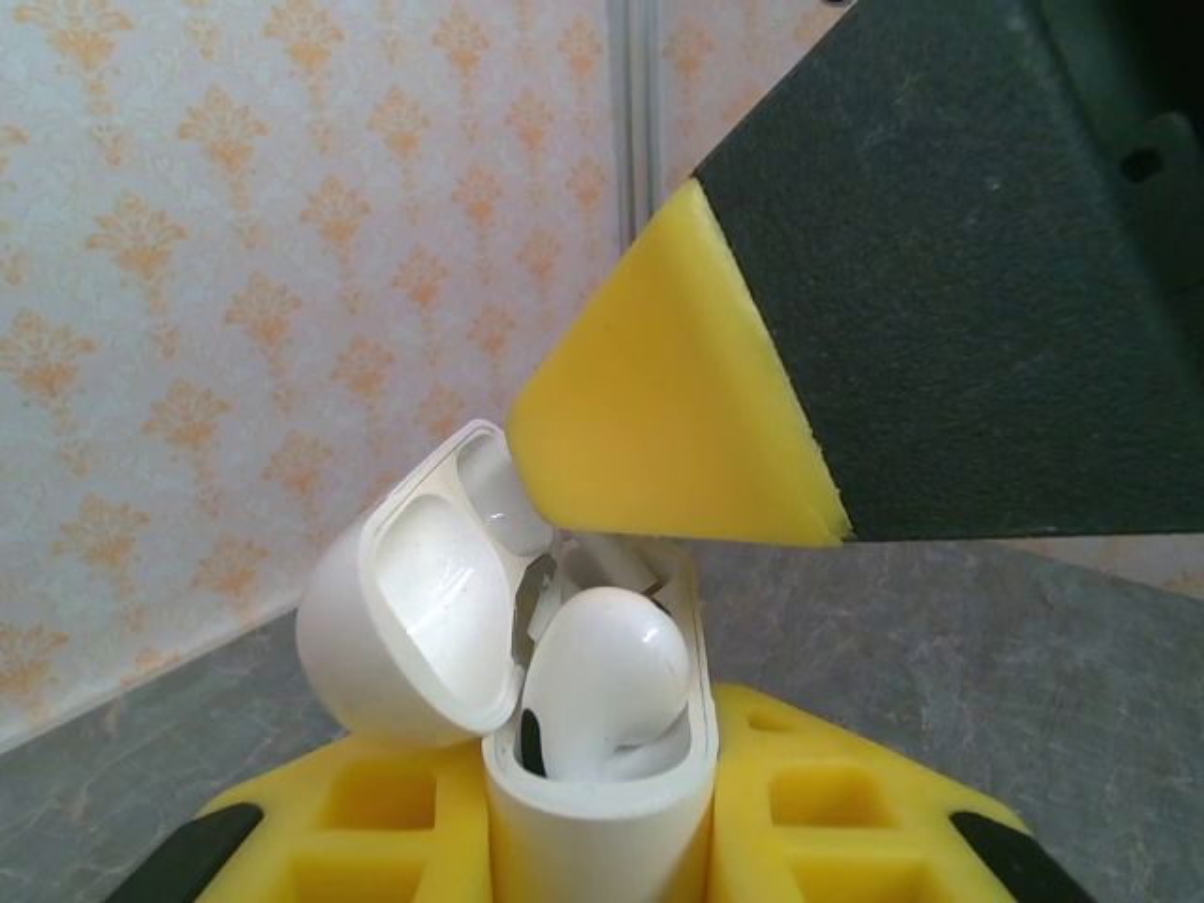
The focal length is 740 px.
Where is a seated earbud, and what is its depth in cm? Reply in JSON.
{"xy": [608, 676], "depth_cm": 6.3}
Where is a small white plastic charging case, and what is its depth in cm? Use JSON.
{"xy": [407, 625], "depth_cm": 6.1}
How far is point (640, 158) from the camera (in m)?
0.772
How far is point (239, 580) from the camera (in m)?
0.579
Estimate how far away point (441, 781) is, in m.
0.063
